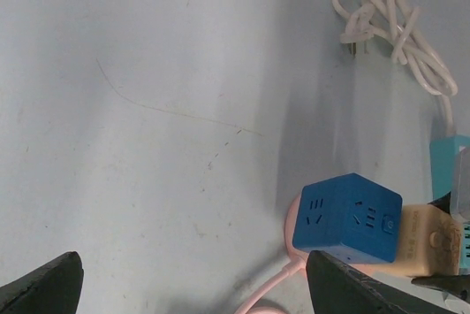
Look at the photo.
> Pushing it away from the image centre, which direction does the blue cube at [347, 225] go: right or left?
Right
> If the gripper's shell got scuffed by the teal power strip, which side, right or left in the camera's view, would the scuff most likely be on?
Right
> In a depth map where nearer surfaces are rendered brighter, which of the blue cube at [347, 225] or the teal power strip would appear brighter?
The blue cube
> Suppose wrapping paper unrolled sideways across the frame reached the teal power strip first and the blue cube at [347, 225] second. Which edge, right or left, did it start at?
Right
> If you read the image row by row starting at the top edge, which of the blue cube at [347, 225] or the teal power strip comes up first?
The teal power strip
